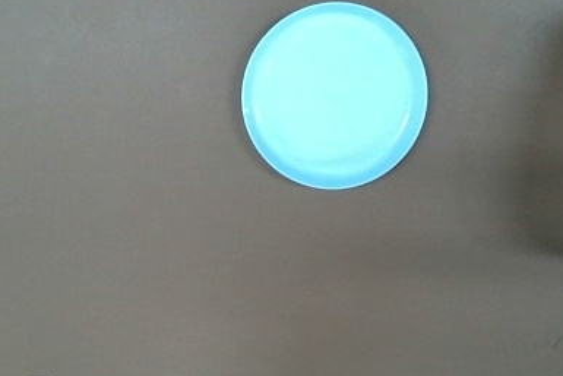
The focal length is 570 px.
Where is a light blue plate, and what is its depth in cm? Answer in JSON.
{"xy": [335, 84], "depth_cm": 57.9}
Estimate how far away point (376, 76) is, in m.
0.574
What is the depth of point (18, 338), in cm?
66.8
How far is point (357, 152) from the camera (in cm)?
59.2
